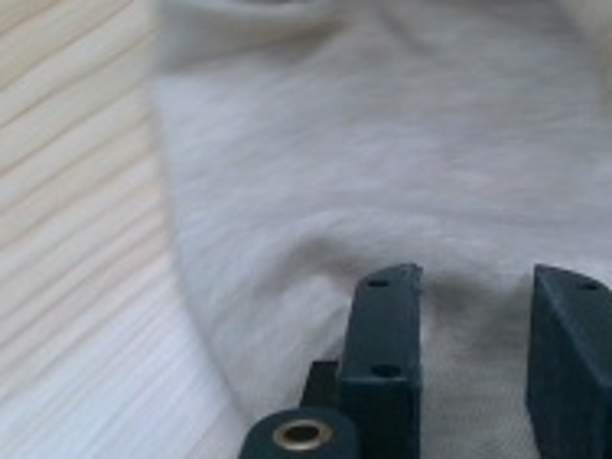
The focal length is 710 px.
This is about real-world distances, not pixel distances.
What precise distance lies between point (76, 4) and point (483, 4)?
0.279 feet

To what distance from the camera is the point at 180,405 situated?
0.111m

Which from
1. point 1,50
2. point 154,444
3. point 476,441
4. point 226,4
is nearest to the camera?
point 476,441

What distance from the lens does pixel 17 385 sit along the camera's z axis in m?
0.116

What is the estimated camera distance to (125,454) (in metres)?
0.109

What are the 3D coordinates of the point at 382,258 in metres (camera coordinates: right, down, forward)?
(0.011, 0.004, 0.104)

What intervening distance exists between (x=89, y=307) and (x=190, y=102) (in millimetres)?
40

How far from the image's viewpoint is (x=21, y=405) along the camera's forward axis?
0.375ft

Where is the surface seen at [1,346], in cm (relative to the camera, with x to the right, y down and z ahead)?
(-4.8, 1.9, 12.0)

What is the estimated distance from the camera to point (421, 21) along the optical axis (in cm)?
13.2

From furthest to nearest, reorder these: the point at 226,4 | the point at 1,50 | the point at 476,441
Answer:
the point at 1,50 → the point at 226,4 → the point at 476,441

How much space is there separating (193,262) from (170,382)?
0.063ft

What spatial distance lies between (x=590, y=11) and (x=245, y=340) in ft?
0.350

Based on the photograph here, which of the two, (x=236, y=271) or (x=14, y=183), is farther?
(x=14, y=183)

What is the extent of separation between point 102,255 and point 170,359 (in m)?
0.024

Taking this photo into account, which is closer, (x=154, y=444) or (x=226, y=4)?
(x=154, y=444)

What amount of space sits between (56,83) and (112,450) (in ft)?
0.249

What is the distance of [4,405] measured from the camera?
0.115m

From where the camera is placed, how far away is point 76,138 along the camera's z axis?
0.464 feet

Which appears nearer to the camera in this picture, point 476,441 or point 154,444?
point 476,441

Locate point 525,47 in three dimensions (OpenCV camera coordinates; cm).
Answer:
(4.0, -3.3, 12.7)

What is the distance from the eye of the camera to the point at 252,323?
102mm

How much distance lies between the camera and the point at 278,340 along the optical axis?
0.100 m
